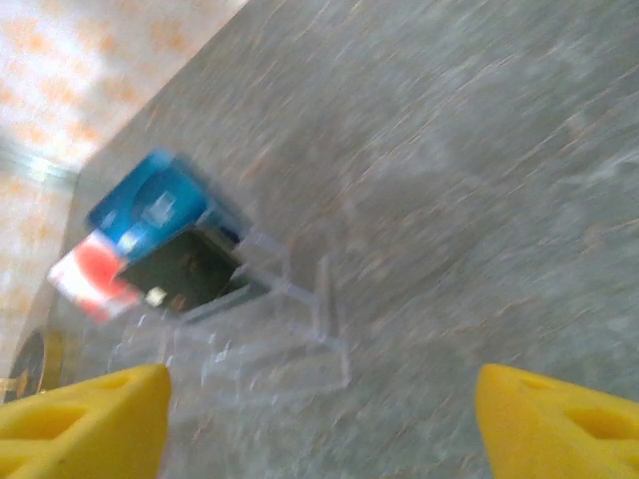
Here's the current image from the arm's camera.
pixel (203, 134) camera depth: 44.0 cm.
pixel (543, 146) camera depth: 19.1 cm.
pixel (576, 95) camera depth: 18.7 cm.
